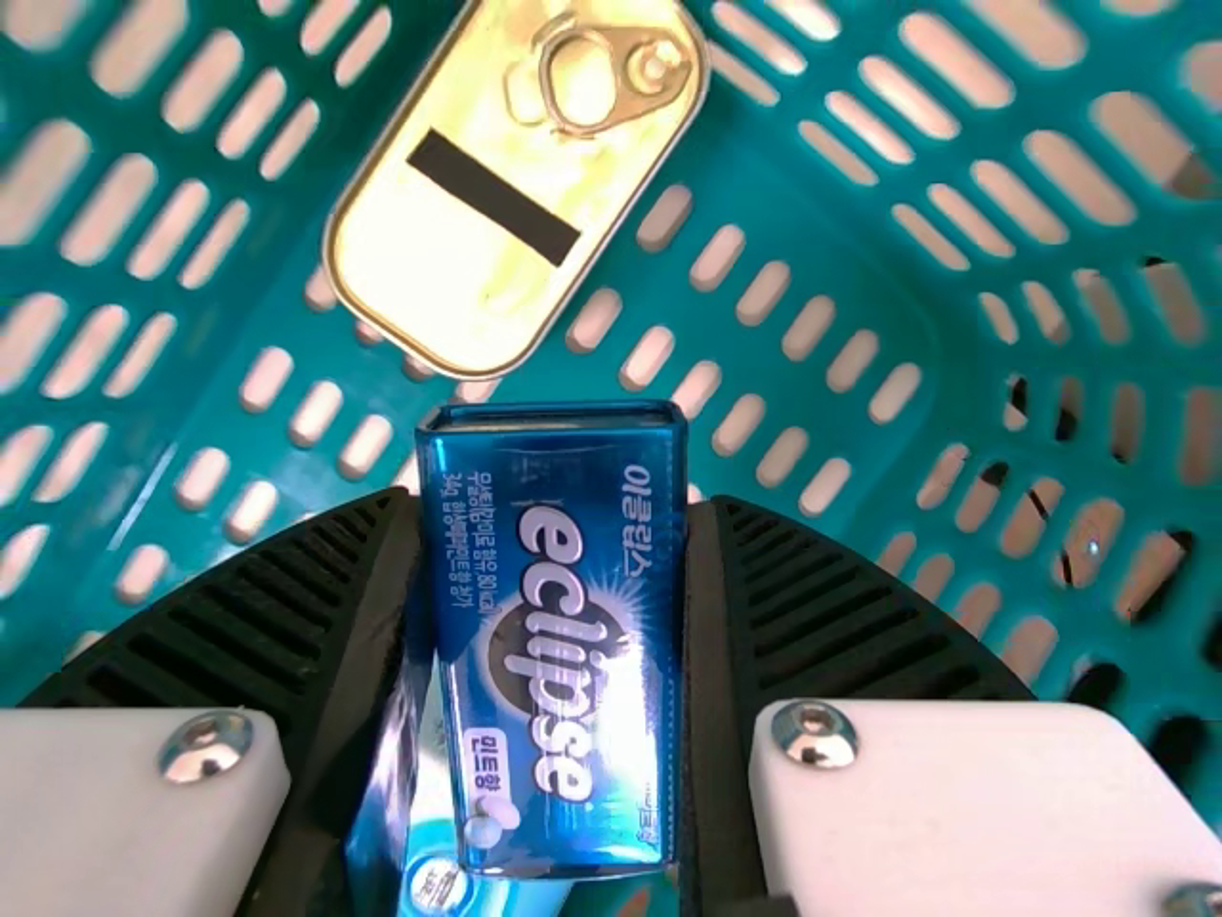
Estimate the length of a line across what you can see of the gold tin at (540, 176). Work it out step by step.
Physical span ≈ 5.6 cm
Edge pixels: (412, 89), (617, 228)
Apparent span = √((617 − 412)² + (228 − 89)²) = 248 px
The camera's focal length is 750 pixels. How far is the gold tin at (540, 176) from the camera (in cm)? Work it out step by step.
Distance = focal length × physical span / apparent span = 750 × 5.6 / 248 = 16.9 cm
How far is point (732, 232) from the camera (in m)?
0.226
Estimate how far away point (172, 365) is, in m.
0.201
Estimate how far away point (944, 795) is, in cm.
6.1
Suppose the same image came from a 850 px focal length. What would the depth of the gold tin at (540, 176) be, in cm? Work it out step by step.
Distance = focal length × physical span / apparent span = 850 × 5.6 / 248 = 19.2 cm
